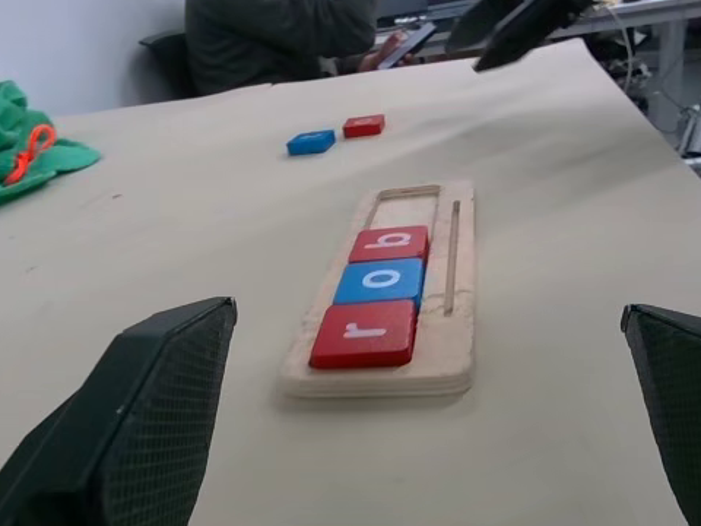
Prompt: Is a seated person in the frame? Return a boolean.
Response: True

